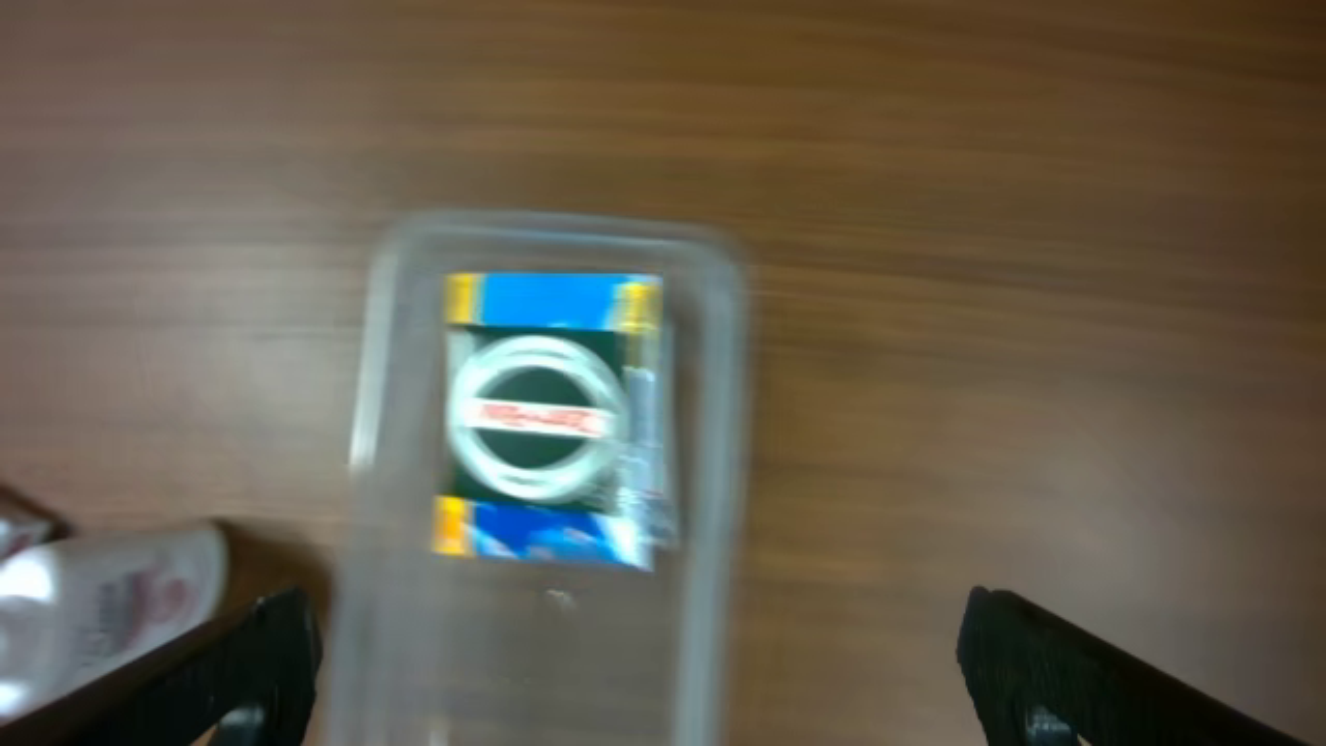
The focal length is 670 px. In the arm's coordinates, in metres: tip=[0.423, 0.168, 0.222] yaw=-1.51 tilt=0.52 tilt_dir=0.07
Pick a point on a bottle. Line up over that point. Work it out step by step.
Bottle: at (104, 593)
Going straight down, the gripper lands at: (661, 488)
Offset right in the picture ≈ -0.217 m
Offset up in the picture ≈ -0.038 m
Picture right, in the arm's axes = (cos(yaw), sin(yaw)) = (cos(-1.51), sin(-1.51)) = (0.061, -0.998)
Picture up, in the arm's axes = (-sin(yaw), cos(yaw)) = (0.998, 0.061)
Move = offset right × picture right + offset up × picture up = -0.217 × (0.061, -0.998) + (-0.038) × (0.998, 0.061) = (-0.051, 0.214) m
Goal = tip + move = (0.423, 0.168) + (-0.051, 0.214) = (0.372, 0.382) m
Length of the move = √((-0.051)² + 0.214²) = 0.220 m
Lined up to begin with (within 0.02 m)? 0.220 ≥ 0.02, so no
